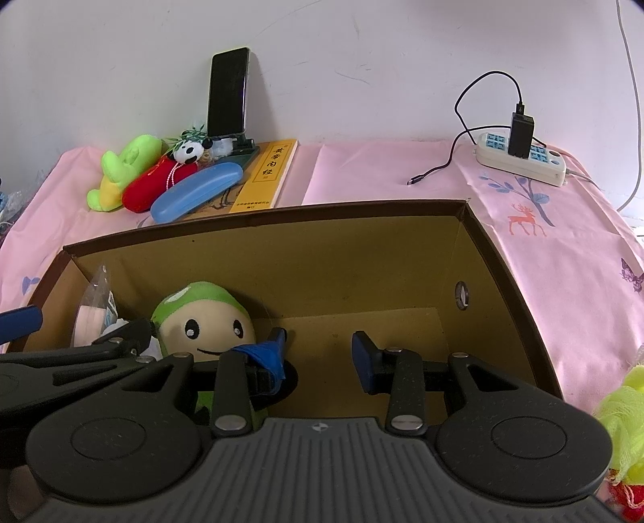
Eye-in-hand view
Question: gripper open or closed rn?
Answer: open

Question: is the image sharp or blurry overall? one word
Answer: sharp

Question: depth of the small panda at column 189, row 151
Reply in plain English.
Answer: The small panda at column 189, row 151 sits 18.0 inches from the camera.

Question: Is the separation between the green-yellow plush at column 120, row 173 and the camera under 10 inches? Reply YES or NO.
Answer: NO

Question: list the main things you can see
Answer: box, plush toys, phone, book, blue case, power strip, cables, pink cloth, gripper

